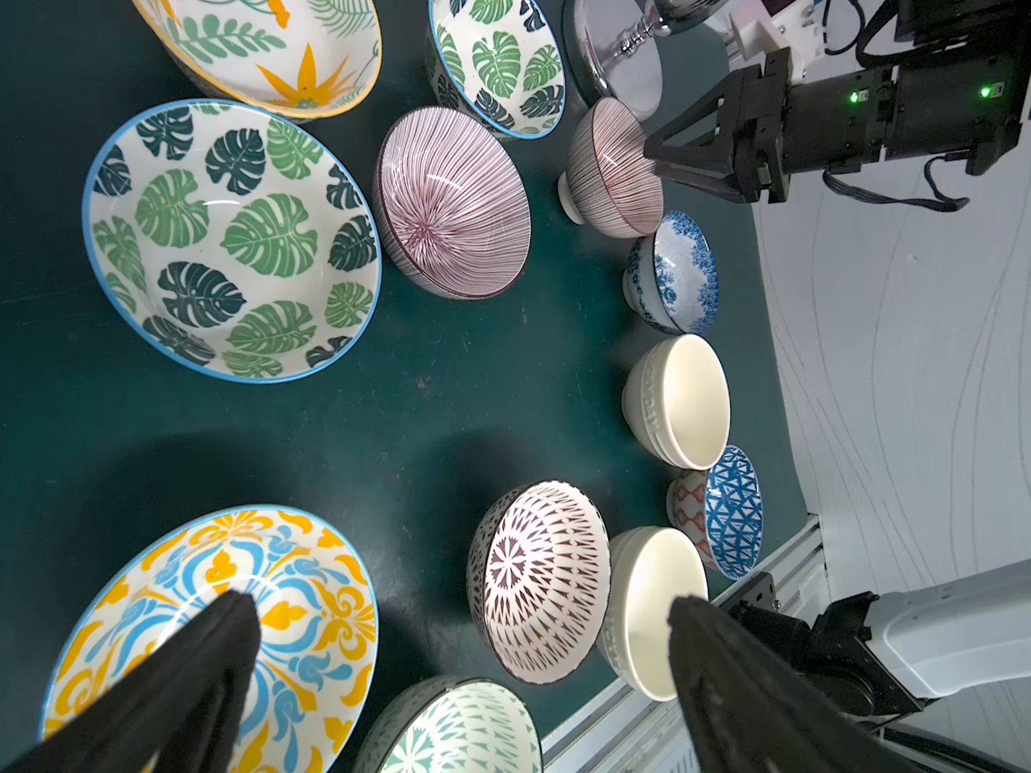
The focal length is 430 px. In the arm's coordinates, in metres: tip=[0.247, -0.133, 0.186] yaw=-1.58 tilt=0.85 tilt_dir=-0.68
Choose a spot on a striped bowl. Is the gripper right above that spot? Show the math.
Striped bowl: pixel (609, 186)
Spot straight below the gripper: (302, 533)
Error right in the picture ~ 0.228 m
Error up in the picture ~ 0.233 m
Picture right, in the arm's axes = (cos(yaw), sin(yaw)) = (cos(-1.58), sin(-1.58)) = (-0.009, -1.000)
Picture up, in the arm's axes = (-sin(yaw), cos(yaw)) = (1.000, -0.009)
Move = error right * picture right + error up * picture up = 0.228 * (-0.009, -1.000) + 0.233 * (1.000, -0.009) = (0.231, -0.230) m
Target = tip + move = (0.247, -0.133) + (0.231, -0.230) = (0.478, -0.363) m
Distance to move = sqrt(0.231**2 + (-0.230)**2) = 0.326 m
Lined up (within 0.02 m)? 0.326 >= 0.02, so no
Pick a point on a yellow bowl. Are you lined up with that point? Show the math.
Yellow bowl: pixel (287, 57)
Spot straight below the gripper: (302, 533)
Error right in the picture ~ -0.013 m
Error up in the picture ~ 0.250 m
Picture right, in the arm's axes = (cos(yaw), sin(yaw)) = (cos(-1.58), sin(-1.58)) = (-0.009, -1.000)
Picture up, in the arm's axes = (-sin(yaw), cos(yaw)) = (1.000, -0.009)
Move = error right * picture right + error up * picture up = -0.013 * (-0.009, -1.000) + 0.250 * (1.000, -0.009) = (0.250, 0.011) m
Target = tip + move = (0.247, -0.133) + (0.250, 0.011) = (0.497, -0.122) m
Distance to move = sqrt(0.250**2 + 0.011**2) = 0.250 m
Lined up (within 0.02 m)? 0.250 >= 0.02, so no
